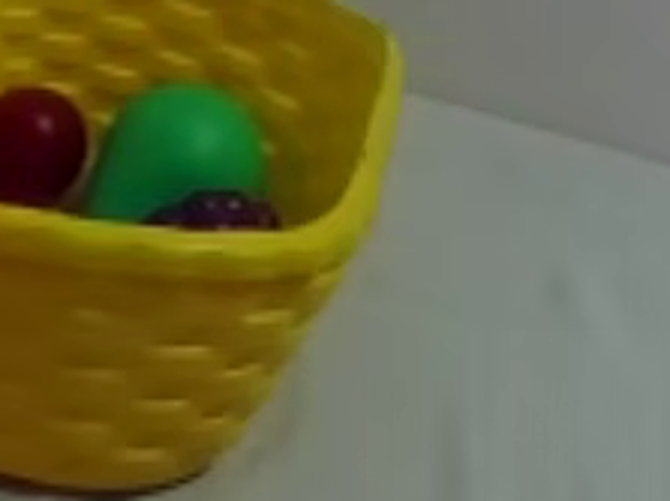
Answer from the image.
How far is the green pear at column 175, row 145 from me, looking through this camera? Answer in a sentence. It's 43.2 centimetres away.
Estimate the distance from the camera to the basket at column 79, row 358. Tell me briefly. About 30.4 centimetres.
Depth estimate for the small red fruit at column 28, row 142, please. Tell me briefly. Looks like 45.1 centimetres.
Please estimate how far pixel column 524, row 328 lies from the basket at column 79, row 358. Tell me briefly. ~23.1 centimetres
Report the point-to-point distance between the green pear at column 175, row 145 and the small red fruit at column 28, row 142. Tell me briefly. About 6.5 centimetres, straight-line.
